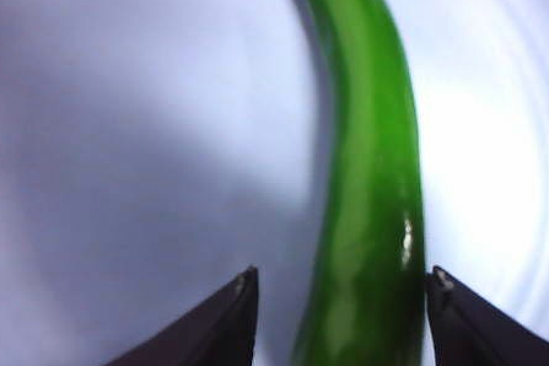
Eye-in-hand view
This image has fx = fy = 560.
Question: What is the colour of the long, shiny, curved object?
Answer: Green

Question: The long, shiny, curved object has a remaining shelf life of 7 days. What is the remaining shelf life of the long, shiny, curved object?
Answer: 7 days

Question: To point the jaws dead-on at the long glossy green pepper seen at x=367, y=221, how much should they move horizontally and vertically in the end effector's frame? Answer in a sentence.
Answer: Lining up the fingers on the long glossy green pepper seen at x=367, y=221 means moving them 7 mm right and 1 mm up.

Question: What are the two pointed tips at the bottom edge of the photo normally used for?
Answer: Grasping objects

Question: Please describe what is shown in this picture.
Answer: A long, glossy pepper lies on a pale, smooth surface, with the tips of two gripper fingers visible at the bottom edge.

